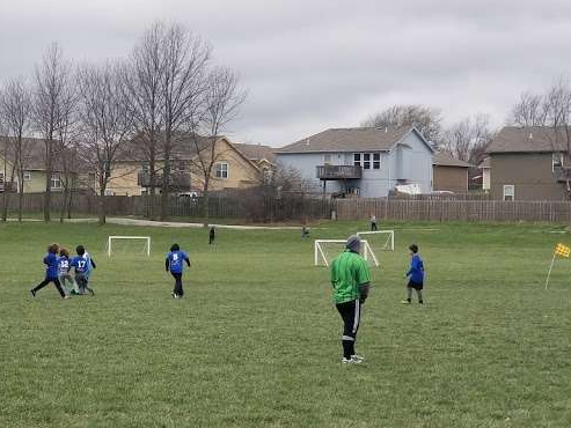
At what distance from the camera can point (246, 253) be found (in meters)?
53.9

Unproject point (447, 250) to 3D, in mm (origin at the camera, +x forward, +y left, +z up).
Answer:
(56914, -8884, -2027)

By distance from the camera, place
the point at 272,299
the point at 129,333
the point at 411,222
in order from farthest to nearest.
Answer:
the point at 411,222 → the point at 272,299 → the point at 129,333

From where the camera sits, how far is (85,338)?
58.2 ft

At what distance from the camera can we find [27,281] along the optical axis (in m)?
33.6

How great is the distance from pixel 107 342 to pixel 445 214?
64.4 meters

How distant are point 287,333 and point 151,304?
21.3 ft

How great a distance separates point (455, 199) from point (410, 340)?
64805 mm

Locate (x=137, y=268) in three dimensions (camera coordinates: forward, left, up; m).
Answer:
(41.36, 6.14, -2.29)

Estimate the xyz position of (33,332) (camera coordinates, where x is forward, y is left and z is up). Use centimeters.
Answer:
(1848, 473, -223)

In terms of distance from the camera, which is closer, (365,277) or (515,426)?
(515,426)

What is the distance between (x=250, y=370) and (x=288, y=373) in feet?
1.84

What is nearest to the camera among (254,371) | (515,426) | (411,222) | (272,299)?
(515,426)

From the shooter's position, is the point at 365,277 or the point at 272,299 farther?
the point at 272,299

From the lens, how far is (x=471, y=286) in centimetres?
3324

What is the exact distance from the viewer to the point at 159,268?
4174 centimetres

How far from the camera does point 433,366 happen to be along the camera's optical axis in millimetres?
15457

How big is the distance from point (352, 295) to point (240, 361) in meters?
2.03

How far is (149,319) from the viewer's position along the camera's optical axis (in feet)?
68.6

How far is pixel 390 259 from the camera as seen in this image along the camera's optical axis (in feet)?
159

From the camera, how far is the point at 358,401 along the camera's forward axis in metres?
12.7

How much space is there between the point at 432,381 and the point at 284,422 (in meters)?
3.41

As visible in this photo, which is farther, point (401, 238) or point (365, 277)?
point (401, 238)
